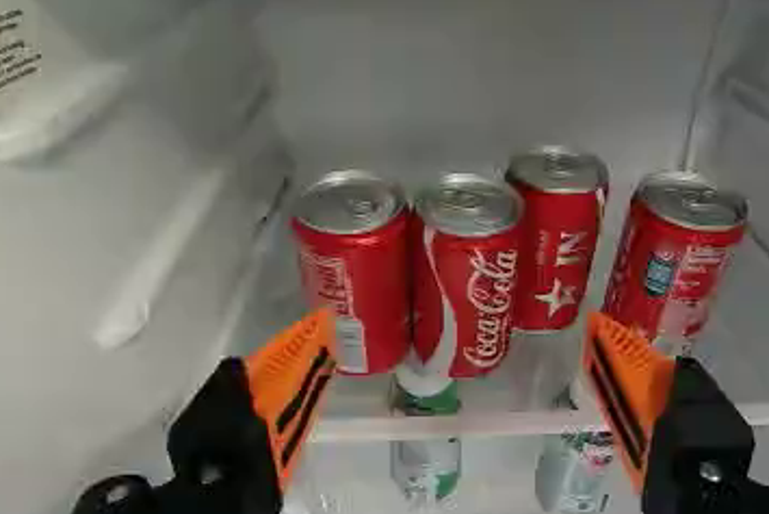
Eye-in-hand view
With the gripper opened to 2.2 cm, will the red Coca-Cola can located at (466, 222) fit between the fingers? (Y/N)

N

Could you estimate how far the red Coca-Cola can located at (466, 222) is from the camera?

25.3 cm

How much does the red Coca-Cola can located at (466, 222) measure along its longest side?

11.3 cm

